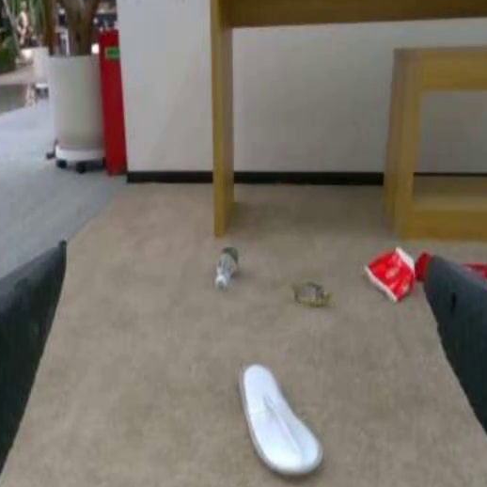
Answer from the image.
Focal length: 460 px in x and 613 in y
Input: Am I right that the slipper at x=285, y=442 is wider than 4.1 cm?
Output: Yep
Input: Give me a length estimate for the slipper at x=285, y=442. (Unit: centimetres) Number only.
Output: 21.1
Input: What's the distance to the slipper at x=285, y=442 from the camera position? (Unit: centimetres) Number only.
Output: 77.4
